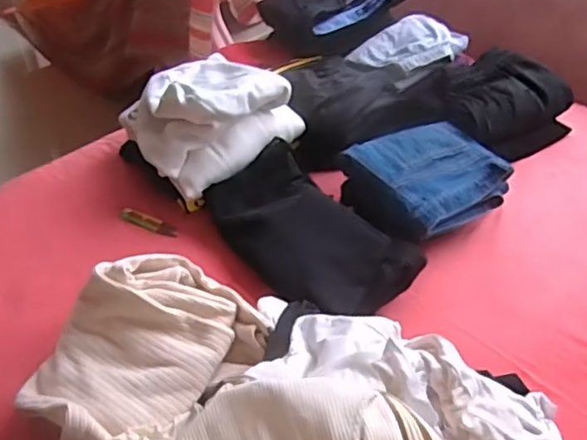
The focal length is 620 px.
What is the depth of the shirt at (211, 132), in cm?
115.0
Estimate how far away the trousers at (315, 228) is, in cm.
104.6
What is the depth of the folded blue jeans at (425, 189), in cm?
111.4
